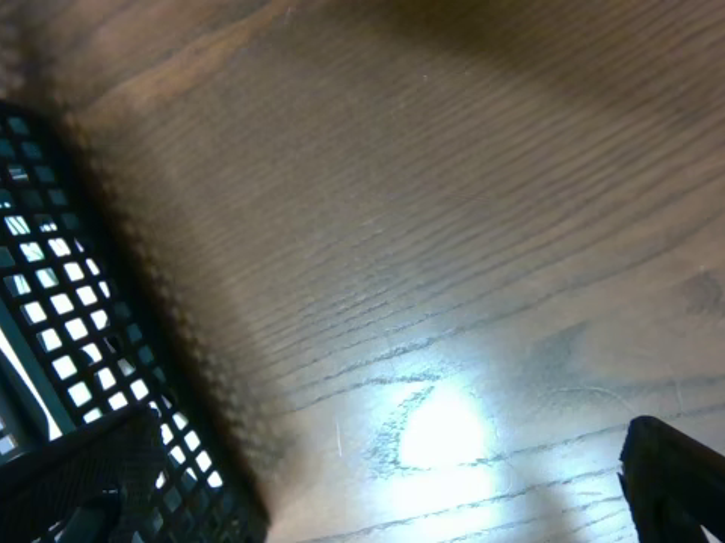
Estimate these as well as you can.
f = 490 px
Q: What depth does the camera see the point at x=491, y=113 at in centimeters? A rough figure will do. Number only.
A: 21
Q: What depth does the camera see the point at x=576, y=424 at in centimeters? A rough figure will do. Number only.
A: 23
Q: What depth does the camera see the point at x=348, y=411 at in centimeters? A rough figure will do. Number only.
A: 25
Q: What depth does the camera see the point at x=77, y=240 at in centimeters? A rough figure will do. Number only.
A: 23
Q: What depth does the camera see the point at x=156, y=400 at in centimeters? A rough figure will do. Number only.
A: 24
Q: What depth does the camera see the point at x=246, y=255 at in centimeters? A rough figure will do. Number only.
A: 25
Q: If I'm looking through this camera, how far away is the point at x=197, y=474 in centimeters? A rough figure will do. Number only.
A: 24
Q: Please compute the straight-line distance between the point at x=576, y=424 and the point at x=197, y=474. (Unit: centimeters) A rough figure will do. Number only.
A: 18
